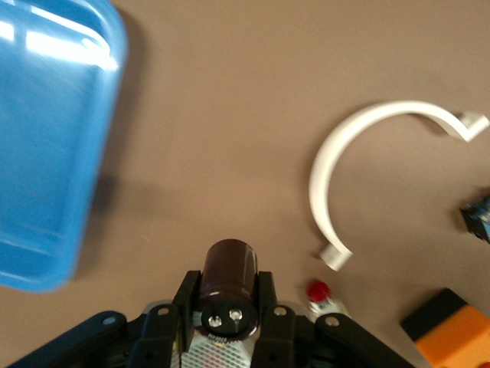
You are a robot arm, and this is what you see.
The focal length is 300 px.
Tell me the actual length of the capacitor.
2.1 inches.
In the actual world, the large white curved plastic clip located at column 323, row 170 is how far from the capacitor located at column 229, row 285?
6.6 inches.
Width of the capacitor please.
1.0 inches.
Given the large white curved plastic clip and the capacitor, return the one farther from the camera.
The large white curved plastic clip.
